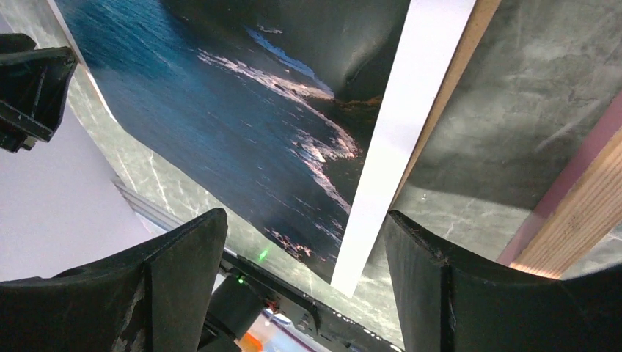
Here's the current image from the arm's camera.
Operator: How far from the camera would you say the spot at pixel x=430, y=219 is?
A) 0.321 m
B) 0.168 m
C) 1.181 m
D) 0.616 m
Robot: B)
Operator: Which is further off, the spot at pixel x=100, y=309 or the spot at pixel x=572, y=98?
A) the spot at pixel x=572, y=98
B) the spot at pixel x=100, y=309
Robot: A)
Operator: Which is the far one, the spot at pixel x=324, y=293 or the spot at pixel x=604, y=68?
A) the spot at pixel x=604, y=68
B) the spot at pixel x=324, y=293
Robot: B)
